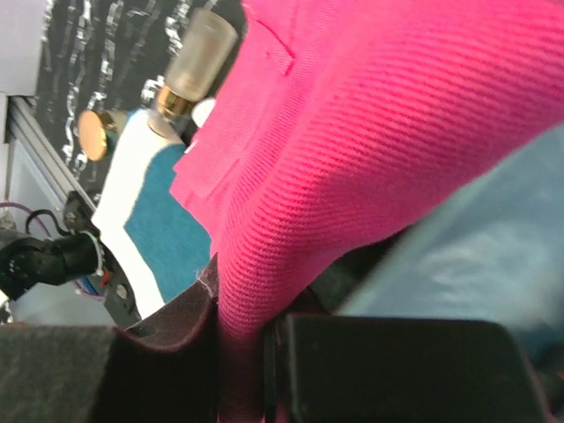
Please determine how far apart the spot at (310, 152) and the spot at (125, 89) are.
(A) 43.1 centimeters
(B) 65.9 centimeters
A
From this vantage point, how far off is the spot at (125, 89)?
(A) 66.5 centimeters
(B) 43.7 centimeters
B
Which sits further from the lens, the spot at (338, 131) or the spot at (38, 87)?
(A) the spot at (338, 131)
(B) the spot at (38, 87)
B
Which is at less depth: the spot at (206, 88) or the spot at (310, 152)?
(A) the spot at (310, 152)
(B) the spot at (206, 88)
A
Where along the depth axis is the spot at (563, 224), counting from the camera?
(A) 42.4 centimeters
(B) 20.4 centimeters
B
